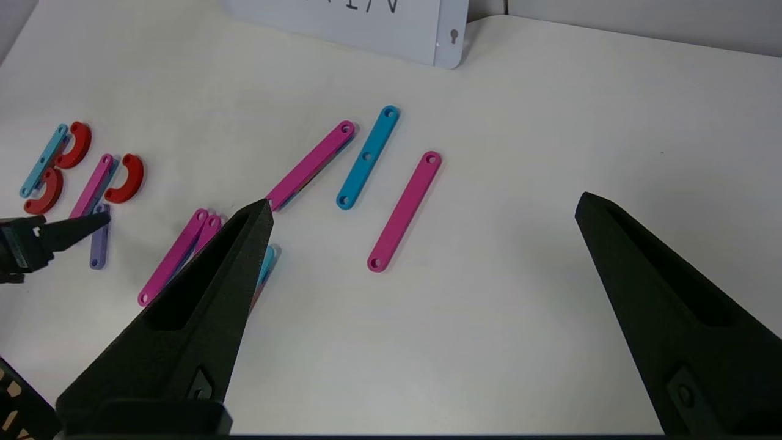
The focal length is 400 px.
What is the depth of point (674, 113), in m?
0.335
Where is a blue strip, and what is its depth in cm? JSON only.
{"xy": [389, 115], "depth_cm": 42.0}
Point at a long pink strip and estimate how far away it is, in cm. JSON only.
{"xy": [178, 252], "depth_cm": 45.1}
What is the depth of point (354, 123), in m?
0.432
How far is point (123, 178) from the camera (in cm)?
52.4
